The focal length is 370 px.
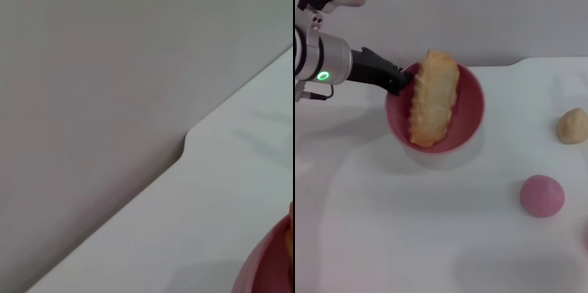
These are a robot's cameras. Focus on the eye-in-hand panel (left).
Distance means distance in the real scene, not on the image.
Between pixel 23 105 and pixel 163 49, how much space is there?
0.535ft

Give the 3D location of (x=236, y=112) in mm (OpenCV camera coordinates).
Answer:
(124, -47, 518)

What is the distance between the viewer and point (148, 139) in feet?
1.393

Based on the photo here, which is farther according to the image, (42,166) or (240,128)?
(240,128)

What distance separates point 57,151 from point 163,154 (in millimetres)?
180

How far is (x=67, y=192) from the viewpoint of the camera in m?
0.353

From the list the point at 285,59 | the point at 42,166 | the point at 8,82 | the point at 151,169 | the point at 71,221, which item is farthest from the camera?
the point at 285,59

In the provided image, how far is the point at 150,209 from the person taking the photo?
39.4 centimetres

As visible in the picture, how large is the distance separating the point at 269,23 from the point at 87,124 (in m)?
0.351

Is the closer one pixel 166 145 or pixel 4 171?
pixel 4 171

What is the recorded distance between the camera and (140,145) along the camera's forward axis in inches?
16.45

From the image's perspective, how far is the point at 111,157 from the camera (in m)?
0.383

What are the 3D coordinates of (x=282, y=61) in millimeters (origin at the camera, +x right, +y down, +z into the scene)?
(221, -139, 619)

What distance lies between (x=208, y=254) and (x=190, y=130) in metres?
0.186

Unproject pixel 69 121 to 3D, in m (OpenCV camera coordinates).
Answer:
(-0.065, -0.021, 0.313)

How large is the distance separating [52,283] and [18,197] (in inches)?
3.47

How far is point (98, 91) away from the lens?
12.79 inches

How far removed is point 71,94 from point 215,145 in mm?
225

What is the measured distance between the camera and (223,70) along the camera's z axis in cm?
49.5

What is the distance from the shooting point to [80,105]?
31.5 centimetres

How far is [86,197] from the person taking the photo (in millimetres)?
380

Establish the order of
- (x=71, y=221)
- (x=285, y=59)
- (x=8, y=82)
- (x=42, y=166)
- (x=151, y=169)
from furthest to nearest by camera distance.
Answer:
1. (x=285, y=59)
2. (x=151, y=169)
3. (x=71, y=221)
4. (x=42, y=166)
5. (x=8, y=82)

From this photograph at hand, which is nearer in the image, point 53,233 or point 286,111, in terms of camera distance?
point 53,233
